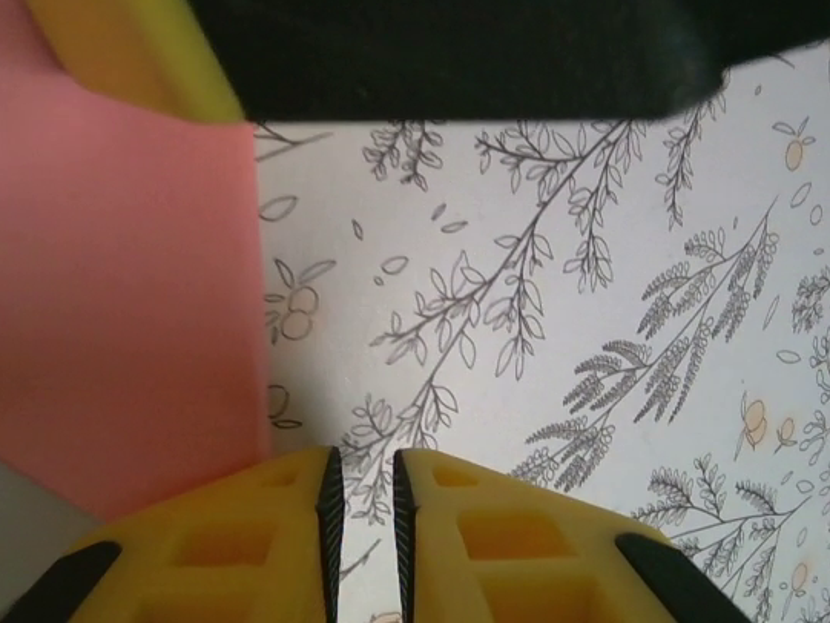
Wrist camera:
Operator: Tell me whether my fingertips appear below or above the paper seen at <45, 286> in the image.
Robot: below
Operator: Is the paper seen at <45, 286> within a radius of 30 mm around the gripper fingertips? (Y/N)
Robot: N
